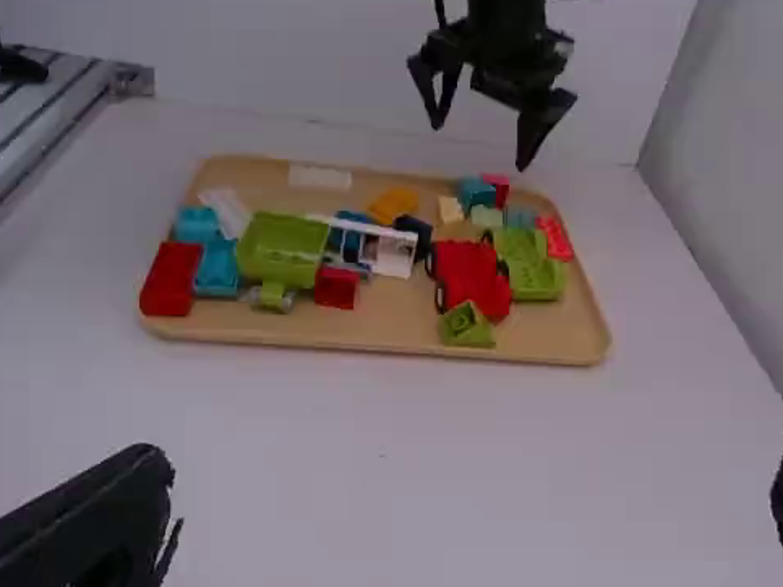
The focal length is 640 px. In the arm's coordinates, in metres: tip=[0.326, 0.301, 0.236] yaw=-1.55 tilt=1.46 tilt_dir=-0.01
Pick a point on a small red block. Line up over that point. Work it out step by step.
Small red block: pixel (166, 294)
Going straight down, the gripper lands: below the image
Offset right in the image ≈ -0.179 m
Offset up in the image ≈ 0.313 m
Image right, in the arm's axes = (cos(yaw), sin(yaw)) = (cos(-1.55), sin(-1.55)) = (0.021, -1.000)
Image up, in the arm's axes = (-sin(yaw), cos(yaw)) = (1.000, 0.021)
Move = offset right * image right + offset up * image up = -0.179 * (0.021, -1.000) + 0.313 * (1.000, 0.021) = (0.309, 0.186) m
New position = tip + move = (0.326, 0.301) + (0.309, 0.186) = (0.635, 0.487) m
Distance to move = sqrt(0.309^2 + 0.186^2) = 0.361 m
Already lined up (within 0.02 m)? 0.361 >= 0.02, so no
